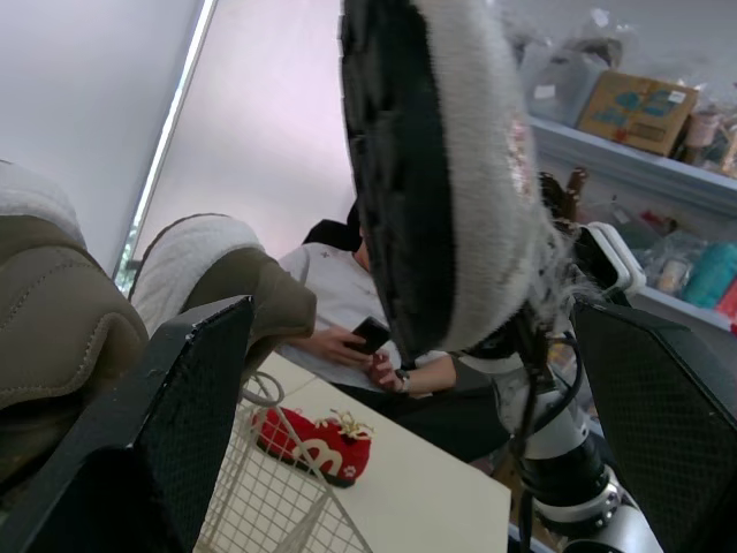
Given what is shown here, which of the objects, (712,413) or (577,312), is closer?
(712,413)

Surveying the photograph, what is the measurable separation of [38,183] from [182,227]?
0.107 metres

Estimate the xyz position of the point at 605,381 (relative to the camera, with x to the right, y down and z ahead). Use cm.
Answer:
(4.7, 2.2, 9.0)

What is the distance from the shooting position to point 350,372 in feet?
3.678

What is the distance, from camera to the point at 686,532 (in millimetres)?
66

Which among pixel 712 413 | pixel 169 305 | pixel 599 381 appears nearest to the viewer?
pixel 712 413

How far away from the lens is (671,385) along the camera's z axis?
0.068 m

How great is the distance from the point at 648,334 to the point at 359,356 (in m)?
1.026

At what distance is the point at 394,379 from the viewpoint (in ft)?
3.720

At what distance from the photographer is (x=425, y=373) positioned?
1.254m

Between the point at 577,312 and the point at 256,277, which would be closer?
the point at 577,312

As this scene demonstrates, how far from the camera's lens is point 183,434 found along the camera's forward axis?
0.219 feet

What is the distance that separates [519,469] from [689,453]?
32.1 cm

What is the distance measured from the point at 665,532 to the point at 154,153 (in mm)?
1217

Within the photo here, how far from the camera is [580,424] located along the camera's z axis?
1.079 feet

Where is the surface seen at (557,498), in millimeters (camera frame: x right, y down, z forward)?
(141, 170, 337)

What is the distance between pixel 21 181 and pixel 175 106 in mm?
1021

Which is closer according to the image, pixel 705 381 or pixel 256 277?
pixel 705 381

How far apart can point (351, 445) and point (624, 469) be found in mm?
560

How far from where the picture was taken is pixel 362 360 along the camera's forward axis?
3.571 ft

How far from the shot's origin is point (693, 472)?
0.211ft

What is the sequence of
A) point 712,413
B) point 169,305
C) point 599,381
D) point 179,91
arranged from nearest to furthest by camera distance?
point 712,413
point 599,381
point 169,305
point 179,91

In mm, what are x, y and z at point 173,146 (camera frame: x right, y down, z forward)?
(-489, -310, 1131)
